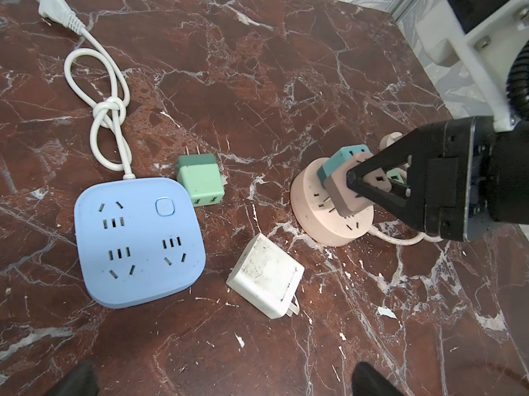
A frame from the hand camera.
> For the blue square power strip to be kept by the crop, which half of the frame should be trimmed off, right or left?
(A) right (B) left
A
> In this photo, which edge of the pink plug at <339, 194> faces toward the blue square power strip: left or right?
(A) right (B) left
B
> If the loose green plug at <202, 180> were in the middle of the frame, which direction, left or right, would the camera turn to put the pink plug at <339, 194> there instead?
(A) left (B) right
B
